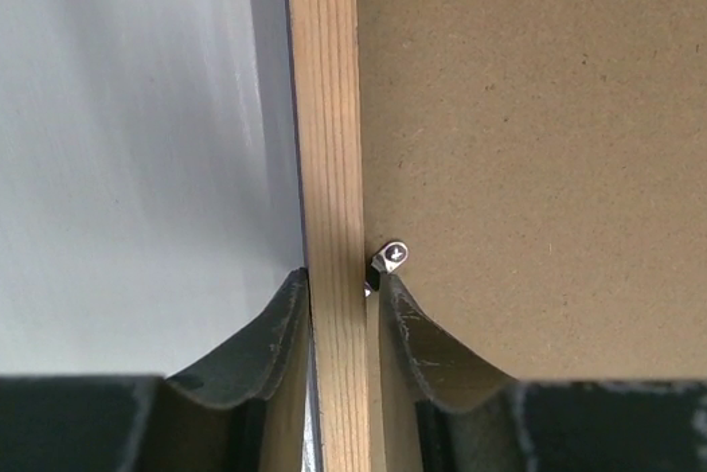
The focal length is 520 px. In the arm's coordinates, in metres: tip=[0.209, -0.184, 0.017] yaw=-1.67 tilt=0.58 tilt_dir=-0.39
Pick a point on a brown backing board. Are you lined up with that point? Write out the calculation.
Brown backing board: at (570, 55)
Going straight down, the gripper lands at: (336, 289)
Gap right in the picture ≈ 0.078 m
Gap up in the picture ≈ 0.067 m
Picture right, in the arm's axes = (cos(yaw), sin(yaw)) = (cos(-1.67), sin(-1.67)) = (-0.099, -0.995)
Picture up, in the arm's axes = (-sin(yaw), cos(yaw)) = (0.995, -0.099)
Move = gap right * picture right + gap up * picture up = 0.078 * (-0.099, -0.995) + 0.067 * (0.995, -0.099) = (0.059, -0.084) m
New position = tip + move = (0.209, -0.184) + (0.059, -0.084) = (0.268, -0.268) m
Distance to move = sqrt(0.059^2 + (-0.084)^2) = 0.103 m
Lined up (within 0.02 m)? 0.103 >= 0.02, so no
